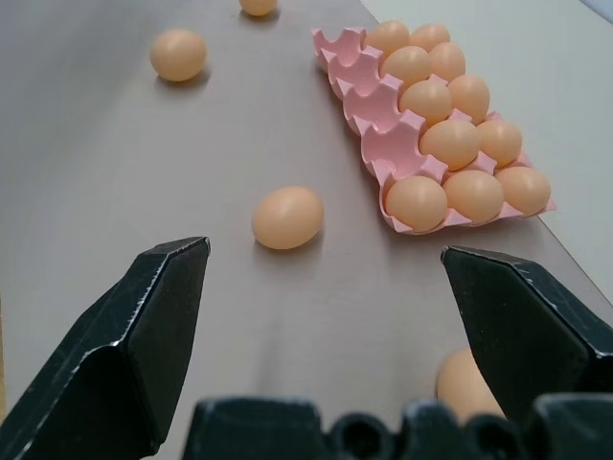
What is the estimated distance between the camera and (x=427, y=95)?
0.968 feet

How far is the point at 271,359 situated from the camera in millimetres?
208

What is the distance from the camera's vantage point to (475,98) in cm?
30.9

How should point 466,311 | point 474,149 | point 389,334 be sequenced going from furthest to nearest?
point 474,149 → point 389,334 → point 466,311

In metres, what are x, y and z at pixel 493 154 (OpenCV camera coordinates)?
(0.145, -0.055, 0.287)

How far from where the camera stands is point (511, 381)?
0.239 ft

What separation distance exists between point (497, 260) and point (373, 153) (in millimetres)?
216

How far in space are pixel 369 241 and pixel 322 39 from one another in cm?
21.1

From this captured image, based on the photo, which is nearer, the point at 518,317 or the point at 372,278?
the point at 518,317

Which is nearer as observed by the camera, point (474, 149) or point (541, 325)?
point (541, 325)

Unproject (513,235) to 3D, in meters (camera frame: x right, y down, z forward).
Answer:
(0.160, 0.006, 0.285)

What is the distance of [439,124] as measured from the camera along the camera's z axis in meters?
0.29

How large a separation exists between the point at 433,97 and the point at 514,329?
0.26 metres

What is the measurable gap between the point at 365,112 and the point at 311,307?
0.572 ft

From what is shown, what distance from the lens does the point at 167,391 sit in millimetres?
68

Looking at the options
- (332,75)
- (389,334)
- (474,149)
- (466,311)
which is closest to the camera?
(466,311)

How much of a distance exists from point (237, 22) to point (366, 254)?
288 millimetres

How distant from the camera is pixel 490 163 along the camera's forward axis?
0.28 m

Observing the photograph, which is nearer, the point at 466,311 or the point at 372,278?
the point at 466,311

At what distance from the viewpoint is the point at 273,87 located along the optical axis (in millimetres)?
340

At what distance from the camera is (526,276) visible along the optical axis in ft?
0.23

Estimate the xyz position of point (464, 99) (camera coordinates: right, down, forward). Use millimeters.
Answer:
(133, -106, 311)

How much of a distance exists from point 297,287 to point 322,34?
251 millimetres
